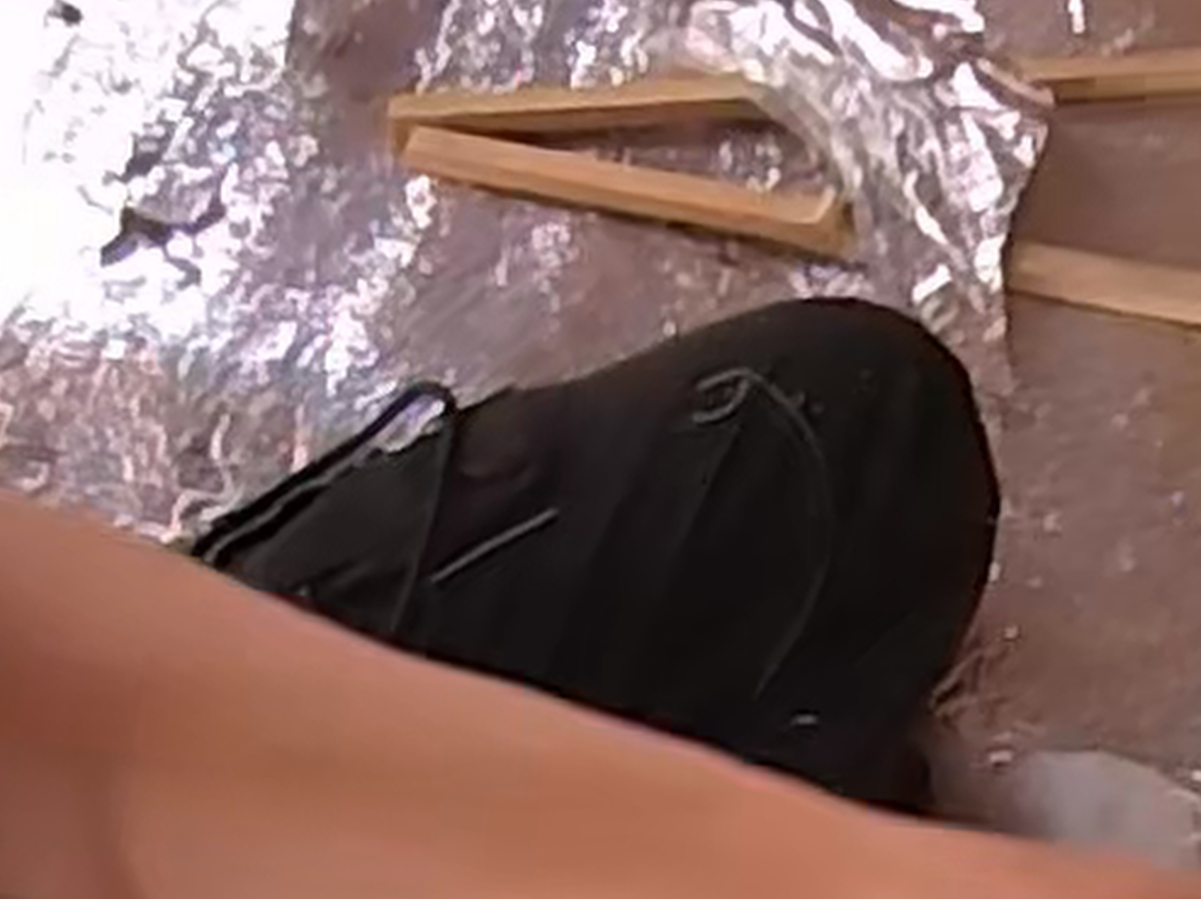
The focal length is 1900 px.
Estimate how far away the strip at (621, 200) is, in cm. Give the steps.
Edge pixels: (395, 143), (848, 235)
Physical span ≈ 20.0 cm
Span in pixels = √((848 - 395)² + (235 - 143)²) = 462 px
Distance from the camera = focal length · physical span / span in pixels = 1900 · 20.0 / 462 = 82.3 cm
